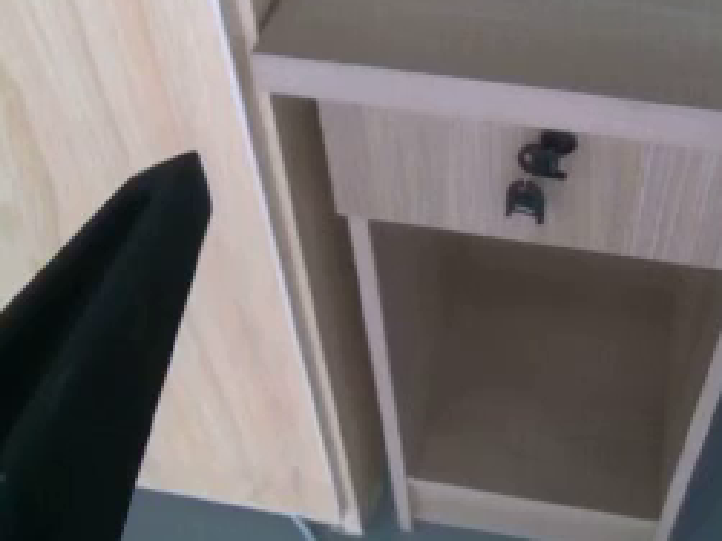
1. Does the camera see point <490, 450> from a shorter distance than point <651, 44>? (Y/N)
N
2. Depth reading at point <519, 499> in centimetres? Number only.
97.0
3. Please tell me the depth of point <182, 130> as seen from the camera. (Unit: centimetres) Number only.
60.7
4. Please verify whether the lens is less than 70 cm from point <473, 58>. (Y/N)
Y
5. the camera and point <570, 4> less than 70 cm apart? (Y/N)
Y
